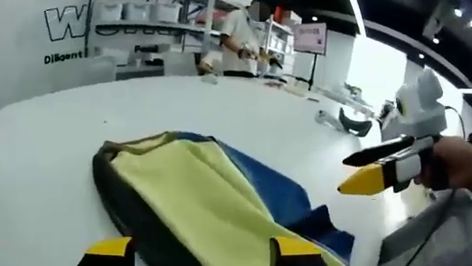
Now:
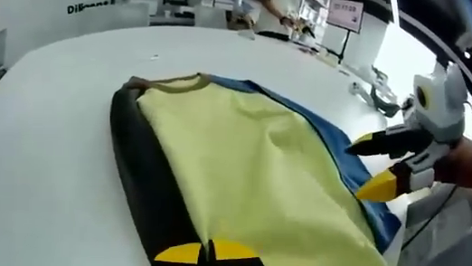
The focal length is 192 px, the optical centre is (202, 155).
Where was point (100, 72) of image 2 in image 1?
[54, 143]
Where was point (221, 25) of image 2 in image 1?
[189, 71]
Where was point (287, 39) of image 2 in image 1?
[252, 75]
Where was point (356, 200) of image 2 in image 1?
hidden
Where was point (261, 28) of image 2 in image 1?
[224, 68]
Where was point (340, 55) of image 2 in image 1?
[310, 81]
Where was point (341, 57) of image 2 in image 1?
[311, 82]
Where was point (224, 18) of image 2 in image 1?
[193, 62]
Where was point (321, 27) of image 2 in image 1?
[290, 56]
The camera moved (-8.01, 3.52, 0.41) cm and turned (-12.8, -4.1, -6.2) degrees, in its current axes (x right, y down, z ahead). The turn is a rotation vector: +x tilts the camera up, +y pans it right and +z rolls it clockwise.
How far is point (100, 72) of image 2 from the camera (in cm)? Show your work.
In image 1: (54, 143)
Lens distortion: too large to triangulate
Depth: about 31.9 cm
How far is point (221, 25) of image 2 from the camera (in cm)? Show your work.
In image 1: (189, 71)
Lens distortion: too large to triangulate
Depth: about 189.6 cm
